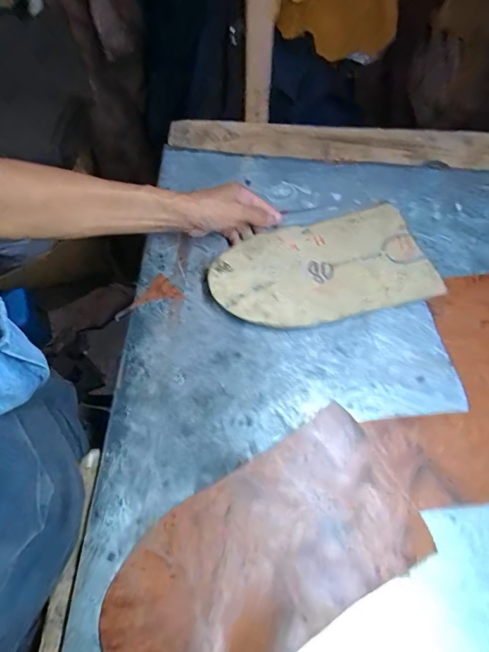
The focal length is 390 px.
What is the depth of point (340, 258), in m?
0.511
